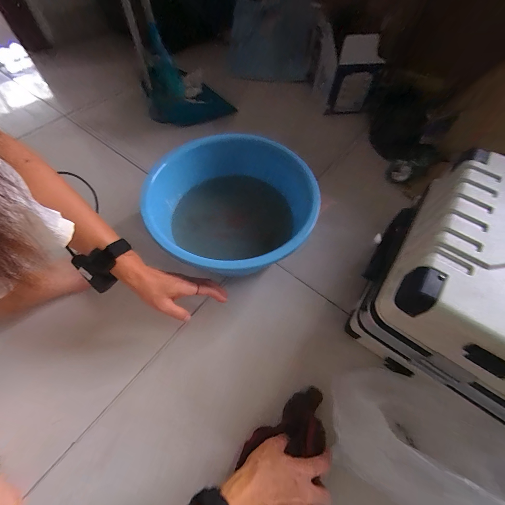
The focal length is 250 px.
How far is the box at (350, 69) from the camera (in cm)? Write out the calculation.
Edge pixels: (367, 34), (347, 114)
Physical size ≈ 25.8 cm
Size in the image = sqrt((367 - 347)^2 + (114 - 34)^2) = 82 px
Depth = focal length * physical size / size in the image = 250 * 25.8 / 82 = 78.7 cm
